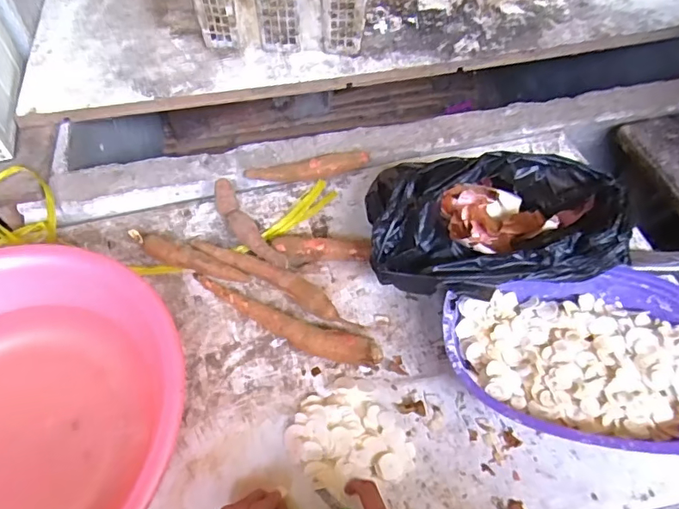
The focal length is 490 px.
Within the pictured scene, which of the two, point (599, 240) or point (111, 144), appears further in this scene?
point (111, 144)

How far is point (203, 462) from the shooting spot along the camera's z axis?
21.26 inches

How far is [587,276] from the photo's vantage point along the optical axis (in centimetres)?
58.8

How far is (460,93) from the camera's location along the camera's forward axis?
6.166ft

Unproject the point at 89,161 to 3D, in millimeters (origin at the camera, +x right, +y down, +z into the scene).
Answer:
(-488, -183, 930)

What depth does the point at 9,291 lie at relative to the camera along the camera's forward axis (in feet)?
1.979

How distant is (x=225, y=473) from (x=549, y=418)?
13.78 inches

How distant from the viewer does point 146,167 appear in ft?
2.661

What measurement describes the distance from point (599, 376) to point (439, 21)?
76.3 centimetres

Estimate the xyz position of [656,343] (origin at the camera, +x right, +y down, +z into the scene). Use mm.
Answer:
(348, 98, 577)

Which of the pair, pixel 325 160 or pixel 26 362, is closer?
pixel 26 362

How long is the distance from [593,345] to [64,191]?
785mm

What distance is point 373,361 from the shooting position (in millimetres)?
584

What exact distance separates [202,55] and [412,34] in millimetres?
414

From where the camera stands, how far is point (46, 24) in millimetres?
994

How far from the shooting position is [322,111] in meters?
1.747

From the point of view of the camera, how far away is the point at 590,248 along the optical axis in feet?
1.931

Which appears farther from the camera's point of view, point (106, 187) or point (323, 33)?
point (323, 33)

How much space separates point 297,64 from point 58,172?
46.9 centimetres

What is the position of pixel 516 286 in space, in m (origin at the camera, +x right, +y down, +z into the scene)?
(0.223, 0.041, 0.647)

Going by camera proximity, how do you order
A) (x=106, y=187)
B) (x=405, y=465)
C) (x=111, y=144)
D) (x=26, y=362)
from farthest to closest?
(x=111, y=144)
(x=106, y=187)
(x=26, y=362)
(x=405, y=465)

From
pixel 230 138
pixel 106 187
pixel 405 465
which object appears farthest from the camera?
pixel 230 138

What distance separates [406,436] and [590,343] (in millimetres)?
237
